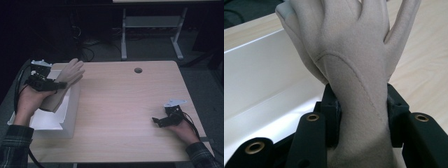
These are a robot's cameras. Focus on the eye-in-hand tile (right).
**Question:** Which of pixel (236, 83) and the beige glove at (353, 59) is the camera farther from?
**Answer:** pixel (236, 83)

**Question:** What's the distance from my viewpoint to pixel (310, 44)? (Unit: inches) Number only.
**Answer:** 4.1

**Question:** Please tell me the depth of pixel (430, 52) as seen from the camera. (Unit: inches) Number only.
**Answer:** 15.5

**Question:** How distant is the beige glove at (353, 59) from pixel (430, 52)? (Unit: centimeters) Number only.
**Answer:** 40.0

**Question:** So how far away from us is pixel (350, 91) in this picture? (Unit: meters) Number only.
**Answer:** 0.084

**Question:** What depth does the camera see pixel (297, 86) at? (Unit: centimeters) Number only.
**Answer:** 33.1

